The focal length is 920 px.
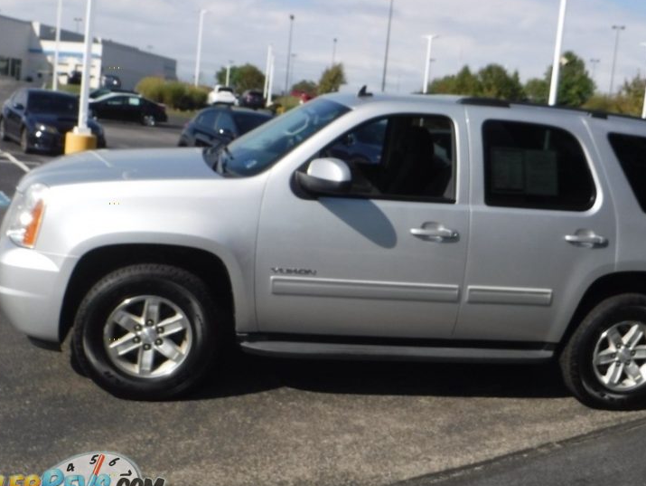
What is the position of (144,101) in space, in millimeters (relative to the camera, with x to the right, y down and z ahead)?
(-7349, -5800, 37800)

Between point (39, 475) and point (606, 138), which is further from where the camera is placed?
point (606, 138)

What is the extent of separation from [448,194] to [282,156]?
101 centimetres

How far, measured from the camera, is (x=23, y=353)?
595cm

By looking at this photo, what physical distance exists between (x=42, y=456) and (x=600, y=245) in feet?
11.2

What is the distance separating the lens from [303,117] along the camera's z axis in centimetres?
597

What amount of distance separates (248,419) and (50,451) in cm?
112

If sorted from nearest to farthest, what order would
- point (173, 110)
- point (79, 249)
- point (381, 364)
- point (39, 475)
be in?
point (39, 475), point (79, 249), point (381, 364), point (173, 110)

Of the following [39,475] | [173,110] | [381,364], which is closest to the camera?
[39,475]

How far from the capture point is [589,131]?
578 centimetres

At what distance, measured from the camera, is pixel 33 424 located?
483 cm

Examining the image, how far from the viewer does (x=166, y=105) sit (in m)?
54.7

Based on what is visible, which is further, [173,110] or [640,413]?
[173,110]

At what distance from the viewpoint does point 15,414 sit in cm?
494

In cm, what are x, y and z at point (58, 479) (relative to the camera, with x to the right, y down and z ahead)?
(-120, 107, 426)

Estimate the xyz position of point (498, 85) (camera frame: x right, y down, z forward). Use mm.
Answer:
(10565, -9477, 54524)

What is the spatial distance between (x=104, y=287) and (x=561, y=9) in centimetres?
2592

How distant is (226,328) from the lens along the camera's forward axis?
5.38 metres

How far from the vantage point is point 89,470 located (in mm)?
4391

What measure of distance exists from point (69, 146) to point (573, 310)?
14.6 m

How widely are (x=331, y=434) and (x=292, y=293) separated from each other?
2.69ft

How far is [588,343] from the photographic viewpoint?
5.71 meters
